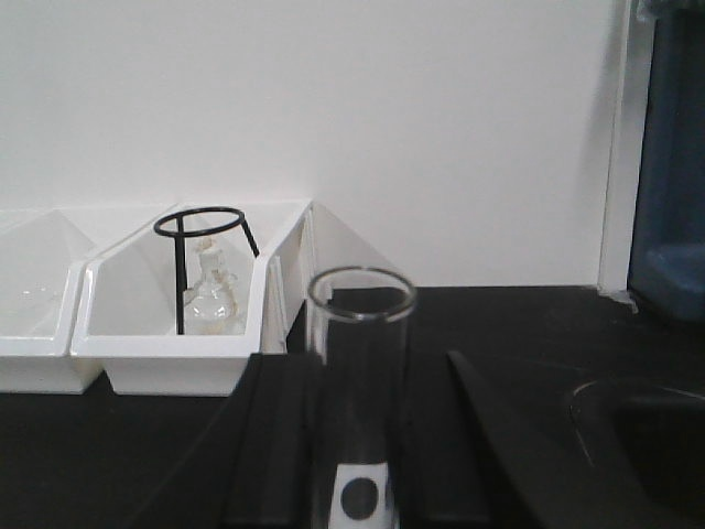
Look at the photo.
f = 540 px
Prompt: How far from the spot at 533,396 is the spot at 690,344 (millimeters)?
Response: 163 mm

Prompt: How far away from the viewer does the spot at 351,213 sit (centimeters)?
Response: 61.0 cm

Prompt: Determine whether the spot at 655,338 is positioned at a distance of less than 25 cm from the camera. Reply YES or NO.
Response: NO

